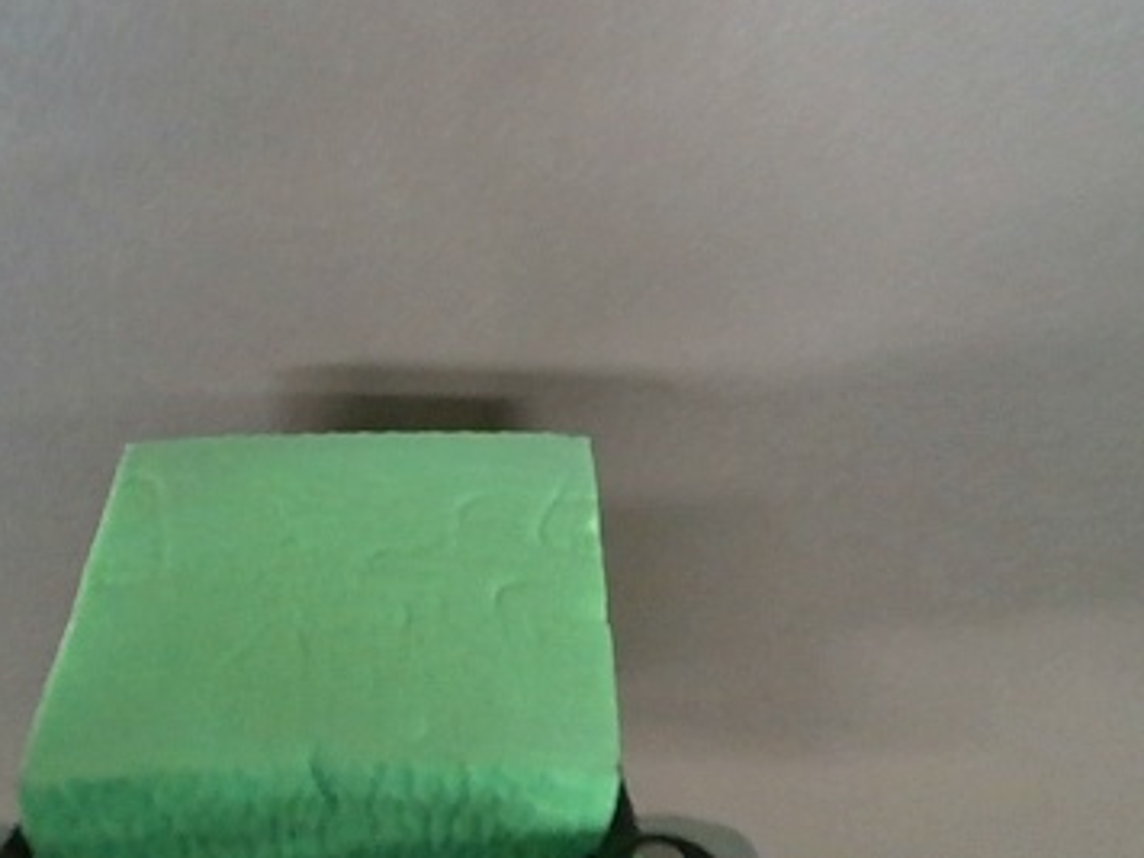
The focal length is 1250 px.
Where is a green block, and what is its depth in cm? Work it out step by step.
Location: (319, 763)
Endpoints: (30, 747), (615, 747)
Size in the image = 615 - 30 = 585 px
Real size ≈ 5.5 cm
Distance = focal length × real size / size in the image = 1250 × 5.5 / 585 = 11.8 cm
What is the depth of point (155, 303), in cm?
18.6
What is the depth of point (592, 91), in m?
0.168
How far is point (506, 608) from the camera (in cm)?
13.2
